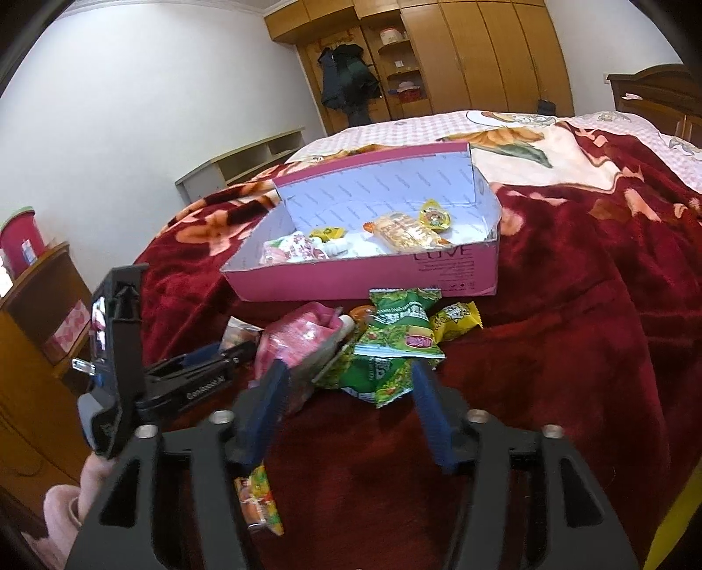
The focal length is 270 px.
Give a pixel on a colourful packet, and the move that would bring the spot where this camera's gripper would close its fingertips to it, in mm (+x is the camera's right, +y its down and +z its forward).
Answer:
(259, 504), offset (-51, 77, -22)

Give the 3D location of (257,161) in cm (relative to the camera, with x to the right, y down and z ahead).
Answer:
(-66.6, -94.4, 165.3)

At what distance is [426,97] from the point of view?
7.410 feet

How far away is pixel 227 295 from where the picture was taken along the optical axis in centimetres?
31.5

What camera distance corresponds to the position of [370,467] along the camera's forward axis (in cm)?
13.0

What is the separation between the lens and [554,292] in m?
0.17

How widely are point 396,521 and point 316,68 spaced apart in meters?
3.94

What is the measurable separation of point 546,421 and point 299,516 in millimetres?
146

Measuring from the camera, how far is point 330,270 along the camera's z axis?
0.23m

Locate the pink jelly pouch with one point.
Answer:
(303, 338)

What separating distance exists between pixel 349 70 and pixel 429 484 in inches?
138.29

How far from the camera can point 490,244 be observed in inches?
6.76

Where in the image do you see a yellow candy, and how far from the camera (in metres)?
(456,325), 0.183 metres

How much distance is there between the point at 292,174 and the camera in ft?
1.13

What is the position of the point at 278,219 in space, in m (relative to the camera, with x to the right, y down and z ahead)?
(-0.108, -0.112, 0.376)

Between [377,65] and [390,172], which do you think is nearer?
[390,172]

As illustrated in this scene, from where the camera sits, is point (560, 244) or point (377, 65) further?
point (377, 65)

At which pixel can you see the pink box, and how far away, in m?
[351,281], 0.229 m

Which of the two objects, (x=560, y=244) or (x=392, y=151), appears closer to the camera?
(x=560, y=244)

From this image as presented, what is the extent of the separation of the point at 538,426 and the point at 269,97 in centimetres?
300.6

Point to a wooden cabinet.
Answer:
[44,316]

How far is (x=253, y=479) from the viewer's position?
0.396 ft
